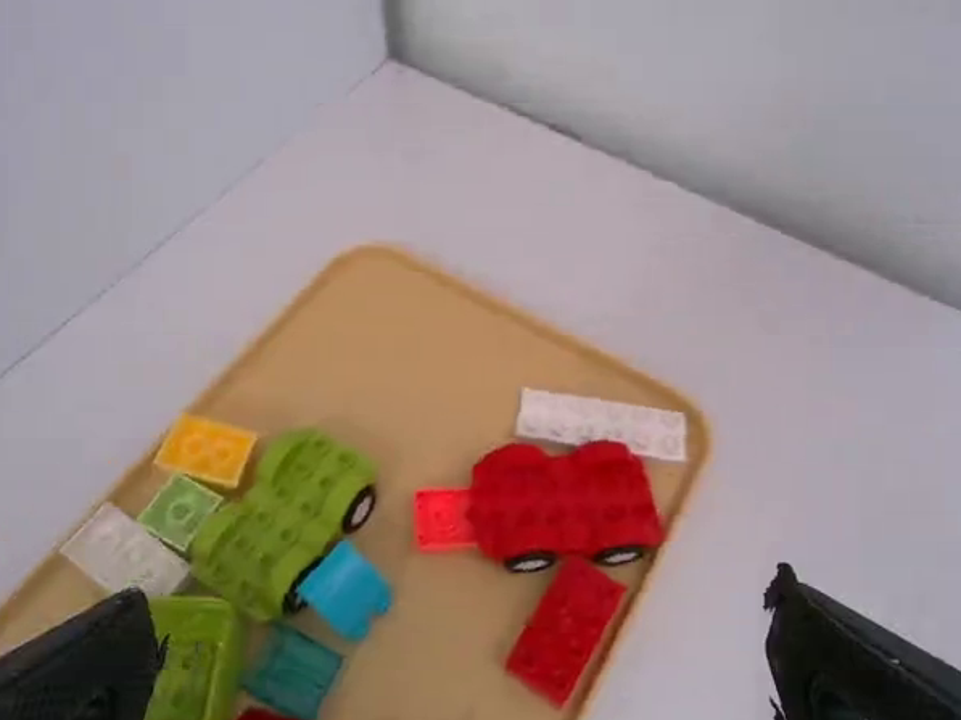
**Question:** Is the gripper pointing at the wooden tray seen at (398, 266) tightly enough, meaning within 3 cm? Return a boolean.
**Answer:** False

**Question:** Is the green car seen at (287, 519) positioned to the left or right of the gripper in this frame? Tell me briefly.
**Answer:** Going by the photo, left.

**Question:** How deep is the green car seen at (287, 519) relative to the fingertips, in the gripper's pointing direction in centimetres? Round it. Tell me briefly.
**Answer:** Still 18 cm.

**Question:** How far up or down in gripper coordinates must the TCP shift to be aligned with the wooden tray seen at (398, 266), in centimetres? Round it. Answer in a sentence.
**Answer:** Go 4 cm down.

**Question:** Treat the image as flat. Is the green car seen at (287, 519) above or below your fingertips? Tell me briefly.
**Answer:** The green car seen at (287, 519) appears above the fingertips in the image.

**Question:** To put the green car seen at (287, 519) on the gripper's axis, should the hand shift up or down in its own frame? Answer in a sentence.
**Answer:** Shift down.

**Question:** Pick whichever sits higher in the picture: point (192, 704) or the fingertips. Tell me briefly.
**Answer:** In the picture, the fingertips appear higher than point (192, 704).

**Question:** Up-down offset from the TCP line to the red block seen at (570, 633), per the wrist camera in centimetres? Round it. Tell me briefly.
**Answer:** Target offset 16 cm down.

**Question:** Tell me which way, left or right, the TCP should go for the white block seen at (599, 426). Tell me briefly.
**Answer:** The white block seen at (599, 426)? right.

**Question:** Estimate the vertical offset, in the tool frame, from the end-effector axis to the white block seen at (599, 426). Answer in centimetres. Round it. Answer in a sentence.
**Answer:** Go 10 cm down.

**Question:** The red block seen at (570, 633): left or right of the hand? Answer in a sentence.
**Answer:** I'm going with right.

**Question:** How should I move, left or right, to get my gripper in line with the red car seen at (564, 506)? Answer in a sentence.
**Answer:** I'd say right.

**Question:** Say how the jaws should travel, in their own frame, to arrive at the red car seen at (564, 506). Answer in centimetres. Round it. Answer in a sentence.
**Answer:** It's 5 cm right, 12 cm down and 19 cm forward in the gripper's frame.

